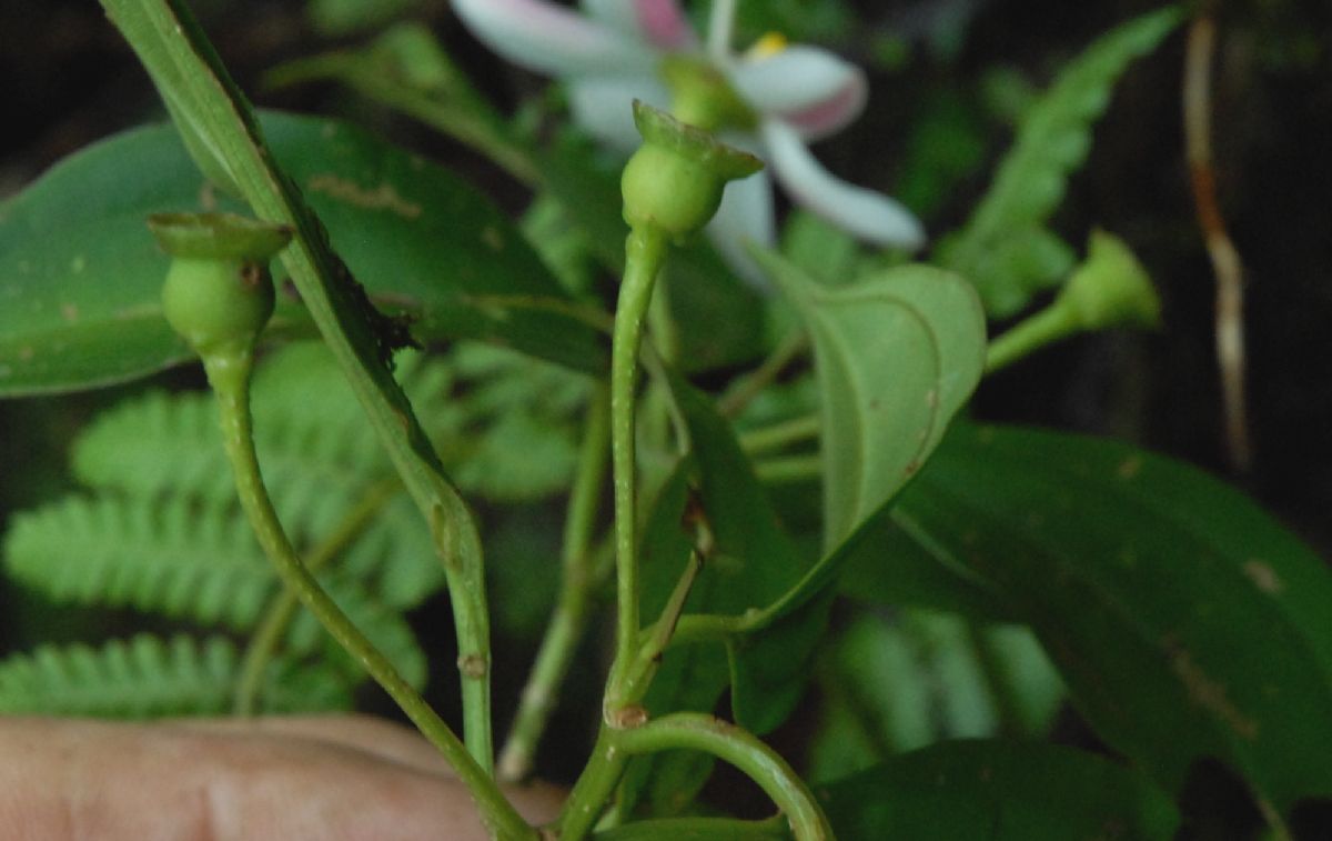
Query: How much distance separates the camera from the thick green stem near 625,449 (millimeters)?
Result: 123
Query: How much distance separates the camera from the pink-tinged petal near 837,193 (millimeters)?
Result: 198
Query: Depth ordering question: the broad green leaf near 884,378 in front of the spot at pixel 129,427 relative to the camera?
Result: yes
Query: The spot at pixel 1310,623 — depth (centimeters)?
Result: 16.4
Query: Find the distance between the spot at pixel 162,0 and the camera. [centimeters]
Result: 12.3
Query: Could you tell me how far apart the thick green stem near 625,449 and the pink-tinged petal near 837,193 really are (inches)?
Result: 3.2
